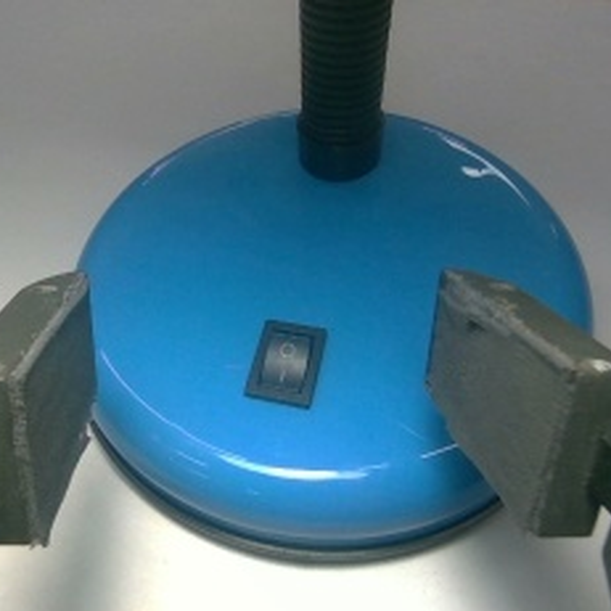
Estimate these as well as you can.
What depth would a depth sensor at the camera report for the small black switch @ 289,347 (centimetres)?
13.7 cm

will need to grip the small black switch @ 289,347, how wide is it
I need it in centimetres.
1.5 cm

